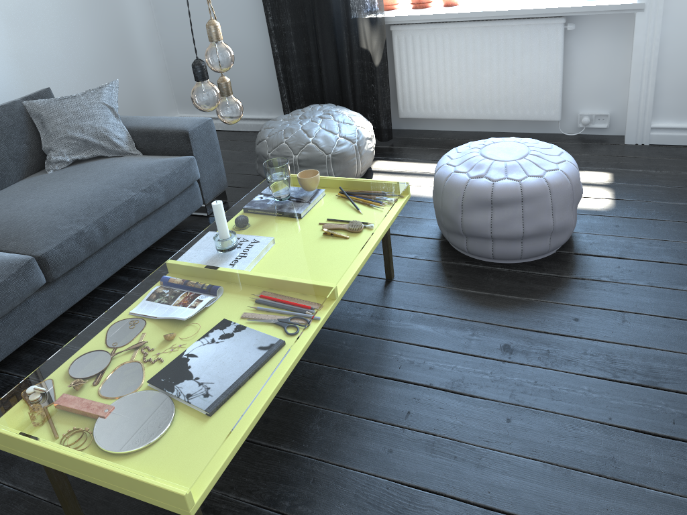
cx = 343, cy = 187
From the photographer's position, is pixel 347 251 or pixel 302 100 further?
pixel 347 251

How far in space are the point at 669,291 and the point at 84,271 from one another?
221 cm

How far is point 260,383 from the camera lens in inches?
414

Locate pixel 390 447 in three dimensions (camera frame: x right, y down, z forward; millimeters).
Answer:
(131, 719, 1631)

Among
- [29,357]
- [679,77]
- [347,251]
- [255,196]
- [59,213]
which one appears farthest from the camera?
[255,196]

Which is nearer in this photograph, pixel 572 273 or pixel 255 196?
pixel 572 273

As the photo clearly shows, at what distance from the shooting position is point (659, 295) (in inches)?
82.1

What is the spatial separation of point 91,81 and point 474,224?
8.86 ft

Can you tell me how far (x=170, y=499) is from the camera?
3.69 ft

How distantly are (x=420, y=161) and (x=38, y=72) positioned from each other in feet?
7.44

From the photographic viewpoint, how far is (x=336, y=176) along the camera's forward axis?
3.10 meters

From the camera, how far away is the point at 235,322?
1118cm

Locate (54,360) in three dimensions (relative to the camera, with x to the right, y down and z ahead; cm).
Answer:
(-554, 332, 1131)

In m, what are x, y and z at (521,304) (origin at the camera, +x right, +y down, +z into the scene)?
(0.64, 0.42, 2.14)

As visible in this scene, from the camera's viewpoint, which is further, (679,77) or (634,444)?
(679,77)

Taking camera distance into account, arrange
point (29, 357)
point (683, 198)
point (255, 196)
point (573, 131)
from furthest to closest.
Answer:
point (255, 196), point (573, 131), point (683, 198), point (29, 357)

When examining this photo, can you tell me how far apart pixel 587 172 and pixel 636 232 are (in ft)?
2.05

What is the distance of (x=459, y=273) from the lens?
7.74 feet

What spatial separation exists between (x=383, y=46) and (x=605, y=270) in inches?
73.9

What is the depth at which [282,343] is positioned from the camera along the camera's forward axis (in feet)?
35.4

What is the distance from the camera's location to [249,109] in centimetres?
426

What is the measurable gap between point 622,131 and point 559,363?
204 cm

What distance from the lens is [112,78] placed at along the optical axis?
3.92 m
